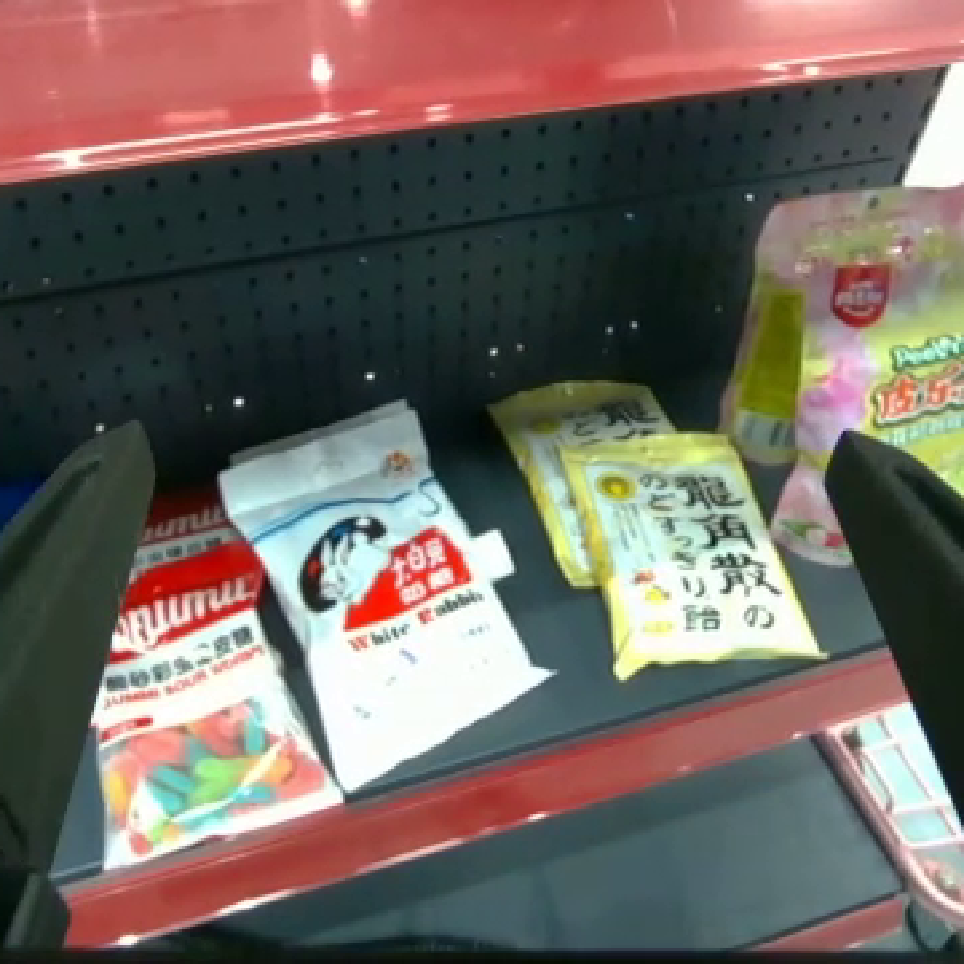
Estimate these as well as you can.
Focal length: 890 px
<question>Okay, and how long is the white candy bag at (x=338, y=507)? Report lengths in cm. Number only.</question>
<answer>21.4</answer>
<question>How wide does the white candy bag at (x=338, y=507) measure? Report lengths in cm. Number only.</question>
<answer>12.4</answer>
